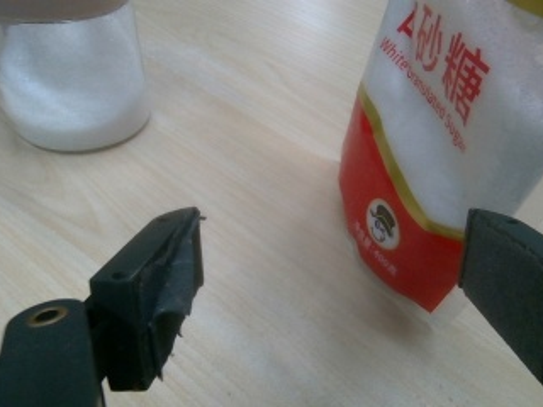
[request] depth check: the surface at (x=116, y=119) vs the surface at (x=24, y=258), which is farther
[reply] The surface at (x=116, y=119).
[request] depth check: the surface at (x=421, y=92) vs the surface at (x=231, y=245), which is farther
[reply] The surface at (x=231, y=245).
[request] depth check: the surface at (x=168, y=170) vs the surface at (x=280, y=363), which is farther
[reply] The surface at (x=168, y=170).
[request] What's the as-the-crow-flies distance from the surface at (x=24, y=258) to the surface at (x=421, y=92) in centimeters?
[reply] 18.5cm.
[request] How far into the scene is the surface at (x=138, y=192), counting from the camera in centimeters?
[reply] 20.6cm.
